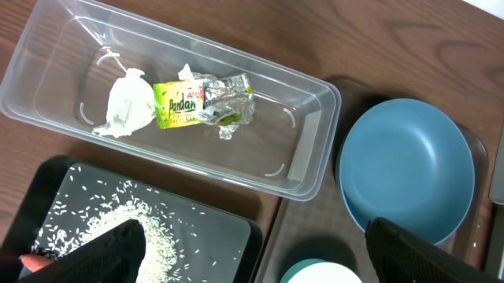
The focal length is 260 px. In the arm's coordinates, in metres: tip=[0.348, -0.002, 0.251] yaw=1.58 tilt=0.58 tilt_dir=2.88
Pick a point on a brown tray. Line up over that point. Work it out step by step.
Brown tray: at (316, 231)
Going straight down, the gripper lands at: (220, 185)
Offset right in the image ≈ 0.137 m
Offset up in the image ≈ -0.066 m
Image right, in the arm's axes = (cos(yaw), sin(yaw)) = (cos(1.58), sin(1.58)) = (-0.009, 1.000)
Image up, in the arm's axes = (-sin(yaw), cos(yaw)) = (-1.000, -0.009)
Move = offset right × image right + offset up × image up = 0.137 × (-0.009, 1.000) + (-0.066) × (-1.000, -0.009) = (0.065, 0.138) m
New position = tip + move = (0.348, -0.002) + (0.065, 0.138) = (0.413, 0.136) m
Length of the move = √(0.065² + 0.138²) = 0.153 m
Already lined up (within 0.02 m)? 0.153 ≥ 0.02, so no
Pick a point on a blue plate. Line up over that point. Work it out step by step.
Blue plate: at (406, 166)
Going straight down, the gripper lands at: (220, 185)
Offset right in the image ≈ 0.283 m
Offset up in the image ≈ 0.027 m
Image right, in the arm's axes = (cos(yaw), sin(yaw)) = (cos(1.58), sin(1.58)) = (-0.009, 1.000)
Image up, in the arm's axes = (-sin(yaw), cos(yaw)) = (-1.000, -0.009)
Move = offset right × image right + offset up × image up = 0.283 × (-0.009, 1.000) + 0.027 × (-1.000, -0.009) = (-0.030, 0.283) m
New position = tip + move = (0.348, -0.002) + (-0.030, 0.283) = (0.318, 0.281) m
Length of the move = √((-0.030)² + 0.283²) = 0.285 m
Already lined up (within 0.02 m)? 0.285 ≥ 0.02, so no
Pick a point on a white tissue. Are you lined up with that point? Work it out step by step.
White tissue: at (131, 102)
Going straight down, the gripper lands at: (220, 185)
Offset right in the image ≈ -0.108 m
Offset up in the image ≈ 0.100 m
Image right, in the arm's axes = (cos(yaw), sin(yaw)) = (cos(1.58), sin(1.58)) = (-0.009, 1.000)
Image up, in the arm's axes = (-sin(yaw), cos(yaw)) = (-1.000, -0.009)
Move = offset right × image right + offset up × image up = -0.108 × (-0.009, 1.000) + 0.100 × (-1.000, -0.009) = (-0.099, -0.109) m
New position = tip + move = (0.348, -0.002) + (-0.099, -0.109) = (0.249, -0.111) m
Length of the move = √((-0.099)² + (-0.109)²) = 0.147 m
Lined up (within 0.02 m)? 0.147 ≥ 0.02, so no
